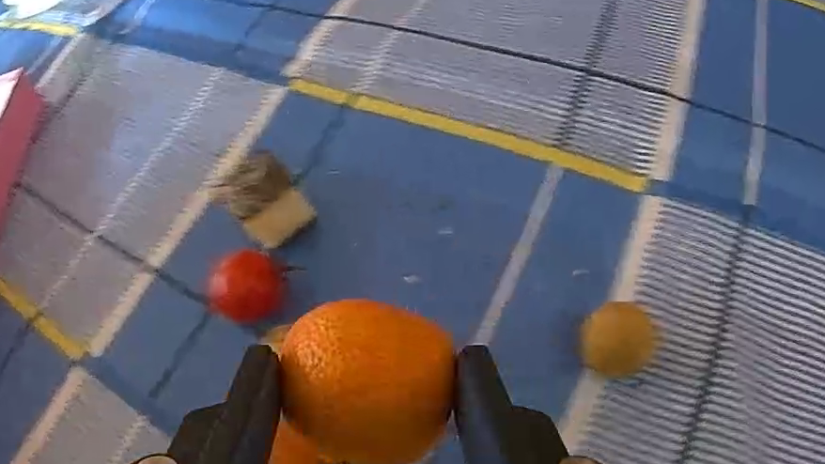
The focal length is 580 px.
Check which of the yellow fruit at 618,336 and the red fruit at 243,285 is farther from the camera. -> the red fruit
What would you say the width of the red fruit at 243,285 is in metres? -> 0.028 m
